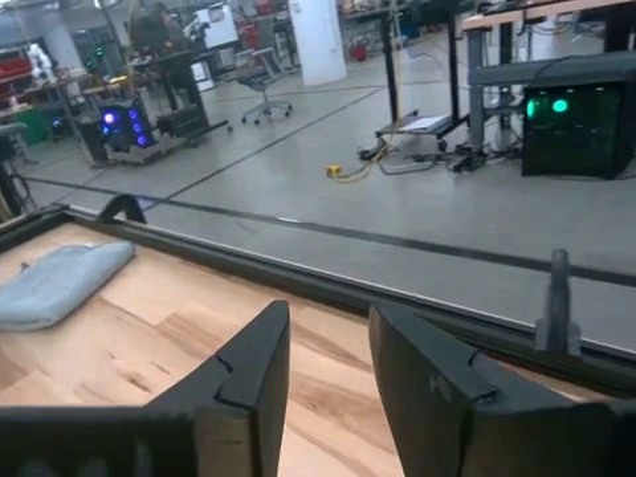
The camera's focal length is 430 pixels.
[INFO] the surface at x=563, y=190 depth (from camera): 224 cm
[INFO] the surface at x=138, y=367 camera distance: 35 cm
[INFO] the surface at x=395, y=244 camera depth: 211 cm
